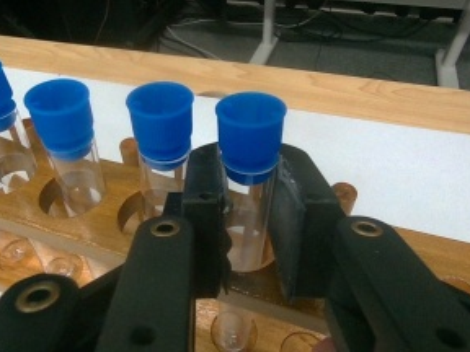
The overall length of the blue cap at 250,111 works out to 0.7 inches.
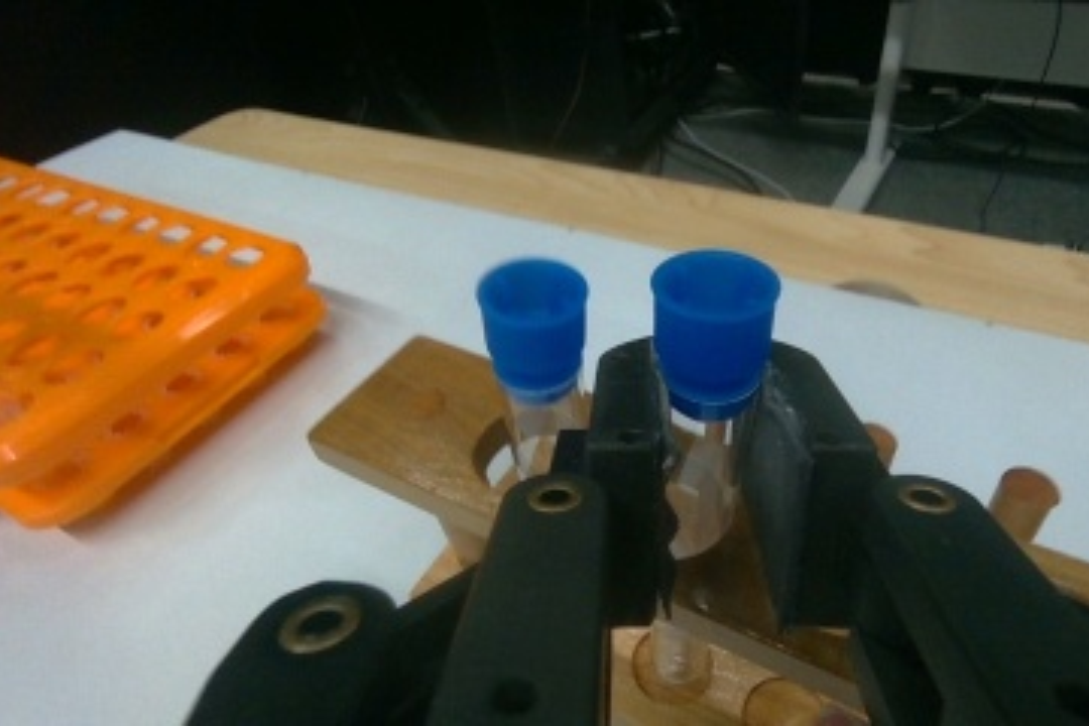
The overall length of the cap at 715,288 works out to 0.8 inches.
